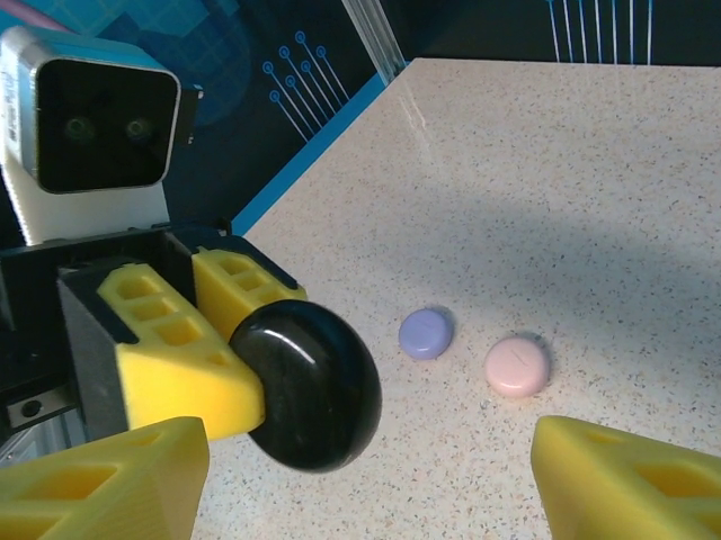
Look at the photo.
From where this photo was taken, how far away is the pale pink round case located at (517, 366)?
A: 19 cm
B: 60 cm
C: 34 cm
C: 34 cm
Give me the range from the camera to the lilac round case located at (427, 333).
A: 81 cm
B: 19 cm
C: 40 cm
C: 40 cm
please estimate depth for the point at (673, 140)
A: 27 cm
B: 42 cm
B: 42 cm
Estimate the camera's range to the point at (429, 426).
A: 159 cm
B: 37 cm
C: 76 cm
B: 37 cm
Which of these two is further from the camera: the point at (590, 236), the point at (219, 414)?
A: the point at (590, 236)
B: the point at (219, 414)
A: the point at (590, 236)
What's the distance to the point at (704, 505) from the camera position?
A: 6 cm
B: 3 cm
A: 6 cm
